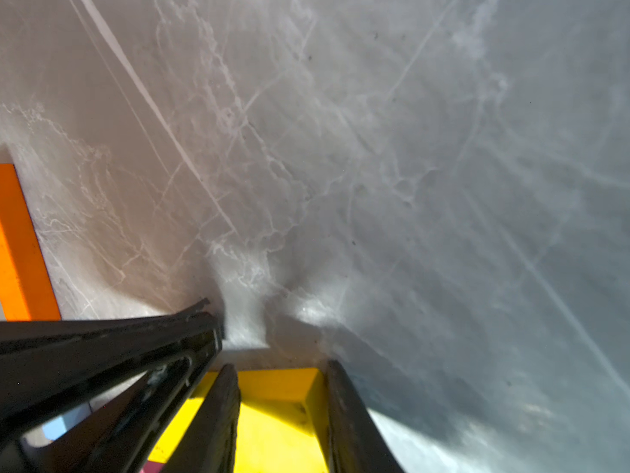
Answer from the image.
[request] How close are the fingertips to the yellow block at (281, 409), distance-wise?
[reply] 0.3 inches
